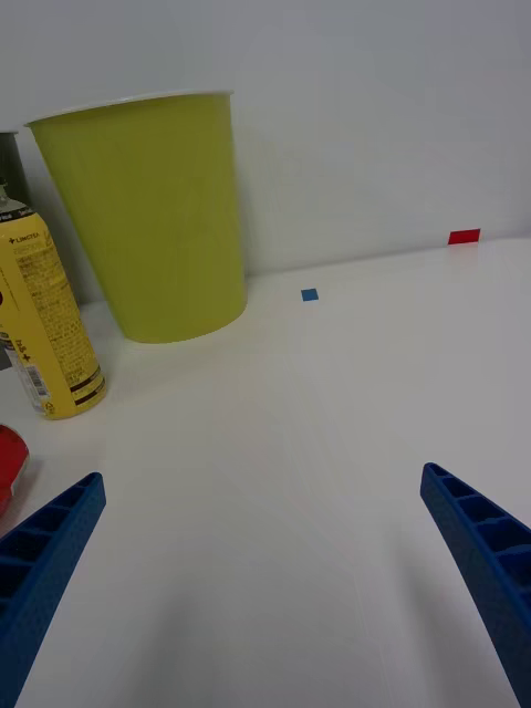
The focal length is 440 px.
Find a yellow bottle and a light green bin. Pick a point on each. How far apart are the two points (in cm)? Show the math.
Yellow bottle: at (45, 320), depth ≈ 33.0 cm
Light green bin: at (154, 216), depth ≈ 40.1 cm
Difference in the image plane ≈ 12.1 cm
Depth difference = 40.1 − 33.0 = 7.1 cm
Straight-line distance = √(difference in the image plane² + depth difference²) = √(12.1² + 7.1²) = 14.0 cm
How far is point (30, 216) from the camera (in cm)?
31.3
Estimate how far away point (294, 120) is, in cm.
53.0
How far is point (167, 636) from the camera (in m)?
0.198
